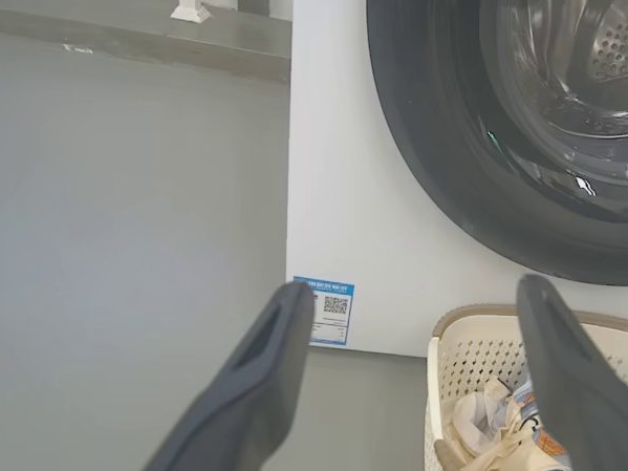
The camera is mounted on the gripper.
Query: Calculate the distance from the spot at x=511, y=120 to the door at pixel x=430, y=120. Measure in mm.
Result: 77 mm
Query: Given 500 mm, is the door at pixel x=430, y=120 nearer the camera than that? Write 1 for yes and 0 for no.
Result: 1
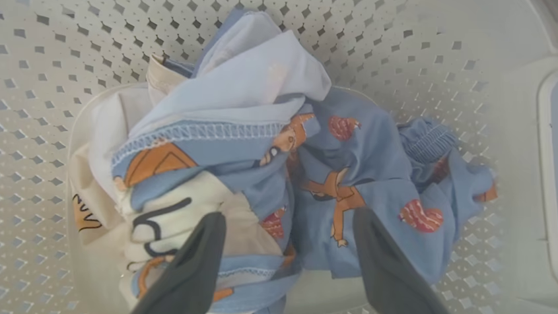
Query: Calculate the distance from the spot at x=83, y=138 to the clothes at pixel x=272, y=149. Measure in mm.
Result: 127 mm
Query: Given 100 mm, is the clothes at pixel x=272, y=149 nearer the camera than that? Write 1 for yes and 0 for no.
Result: 0
